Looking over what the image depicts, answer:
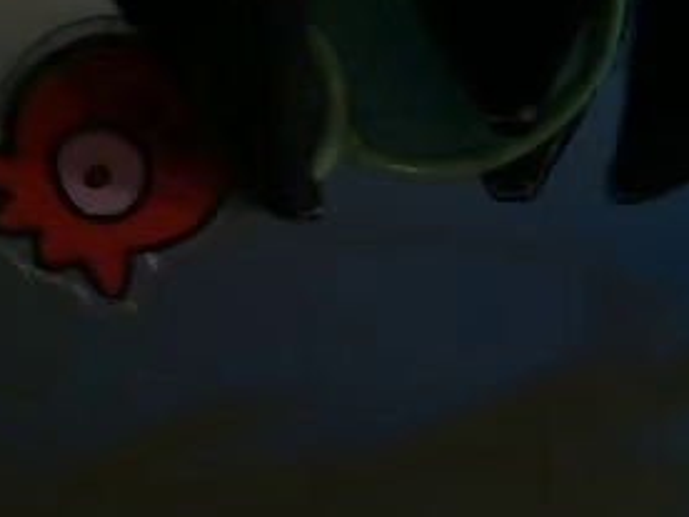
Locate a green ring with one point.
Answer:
[465, 13]

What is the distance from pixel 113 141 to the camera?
0.309ft

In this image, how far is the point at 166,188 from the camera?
0.324 feet

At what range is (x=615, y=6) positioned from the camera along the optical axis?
101 millimetres

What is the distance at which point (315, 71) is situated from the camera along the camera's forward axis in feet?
0.324
